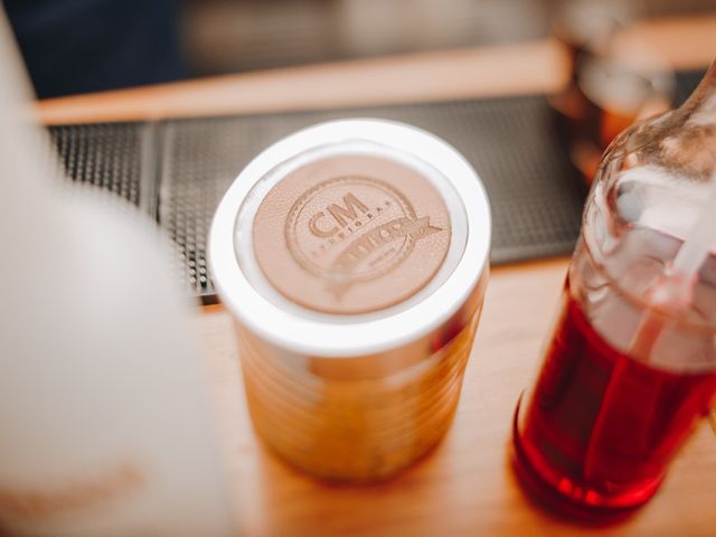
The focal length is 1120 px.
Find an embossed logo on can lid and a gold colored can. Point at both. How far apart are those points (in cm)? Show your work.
Embossed logo on can lid: at (351, 233), depth ≈ 35.4 cm
Gold colored can: at (354, 291), depth ≈ 33.8 cm
Gap across the image ≈ 1.8 cm
Depth gap = 35.4 - 33.8 = 1.6 cm
Straight-line distance = √(gap across the image² + depth gap²) = √(1.8² + 1.6²) = 2.4 cm
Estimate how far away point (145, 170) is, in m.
0.48
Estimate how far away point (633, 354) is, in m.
0.34
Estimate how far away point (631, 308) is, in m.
0.34
